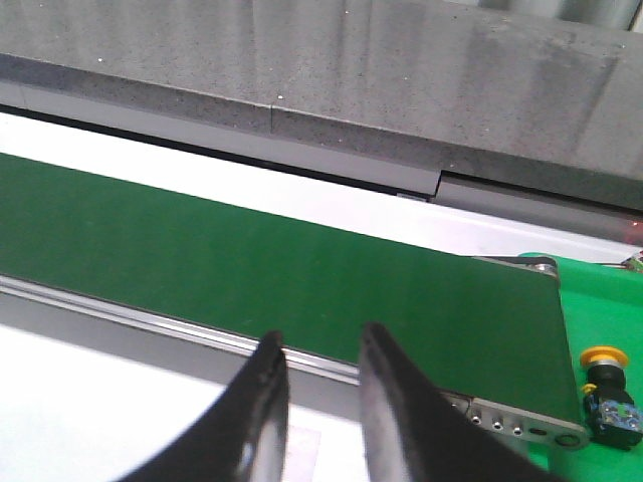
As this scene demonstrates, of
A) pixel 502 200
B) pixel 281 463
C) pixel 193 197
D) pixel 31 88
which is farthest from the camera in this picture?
pixel 31 88

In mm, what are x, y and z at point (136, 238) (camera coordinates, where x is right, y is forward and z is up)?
(-161, 440, -8)

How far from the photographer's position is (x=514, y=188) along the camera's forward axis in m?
0.612

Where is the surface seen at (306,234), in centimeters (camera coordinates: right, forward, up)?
(-1.1, 46.3, -0.5)

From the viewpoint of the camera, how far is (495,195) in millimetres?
618

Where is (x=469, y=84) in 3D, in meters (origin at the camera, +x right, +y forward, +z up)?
(0.217, 0.712, 0.207)

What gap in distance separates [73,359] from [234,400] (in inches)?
15.69

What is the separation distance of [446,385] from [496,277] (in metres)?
0.131

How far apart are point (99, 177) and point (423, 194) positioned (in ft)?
1.257

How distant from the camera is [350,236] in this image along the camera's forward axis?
0.466m

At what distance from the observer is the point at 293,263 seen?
43.4 centimetres

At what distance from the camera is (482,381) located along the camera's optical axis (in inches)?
14.13

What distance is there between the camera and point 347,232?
0.470 m

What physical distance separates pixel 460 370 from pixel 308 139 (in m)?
0.351

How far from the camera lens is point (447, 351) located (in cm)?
37.6

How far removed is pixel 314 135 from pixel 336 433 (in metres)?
0.353

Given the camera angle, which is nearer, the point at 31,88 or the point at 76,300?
the point at 76,300

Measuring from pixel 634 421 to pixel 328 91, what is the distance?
481 millimetres

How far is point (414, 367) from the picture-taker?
0.295 ft

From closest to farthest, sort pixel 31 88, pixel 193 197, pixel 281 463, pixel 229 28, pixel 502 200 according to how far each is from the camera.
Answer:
1. pixel 281 463
2. pixel 193 197
3. pixel 502 200
4. pixel 31 88
5. pixel 229 28

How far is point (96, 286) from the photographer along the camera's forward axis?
1.293ft

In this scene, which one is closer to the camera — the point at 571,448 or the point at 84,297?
the point at 571,448

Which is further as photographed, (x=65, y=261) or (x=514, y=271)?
(x=514, y=271)
